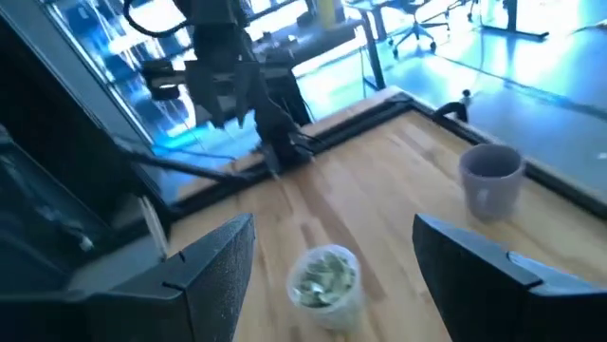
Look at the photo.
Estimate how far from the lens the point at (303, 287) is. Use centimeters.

42.2 cm

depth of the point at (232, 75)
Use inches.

15.3 in

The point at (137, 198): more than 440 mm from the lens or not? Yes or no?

yes

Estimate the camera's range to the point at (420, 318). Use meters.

0.420 m

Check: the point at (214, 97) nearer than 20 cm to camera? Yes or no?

no

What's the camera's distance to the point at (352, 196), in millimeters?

647 mm

